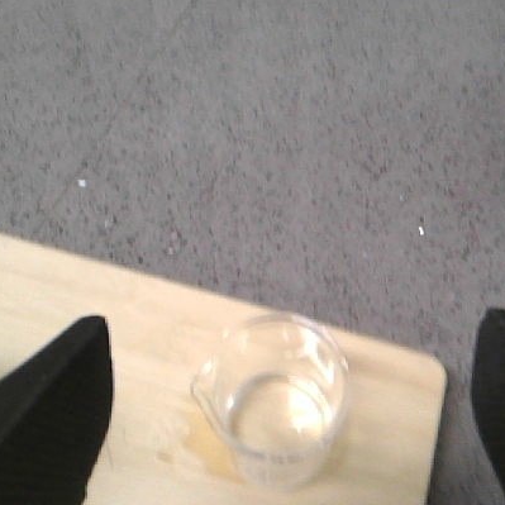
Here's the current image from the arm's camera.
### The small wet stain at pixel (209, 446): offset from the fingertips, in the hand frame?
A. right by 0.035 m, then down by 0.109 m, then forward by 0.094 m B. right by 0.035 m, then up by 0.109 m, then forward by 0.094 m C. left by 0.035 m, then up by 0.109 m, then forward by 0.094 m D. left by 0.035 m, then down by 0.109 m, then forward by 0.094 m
D

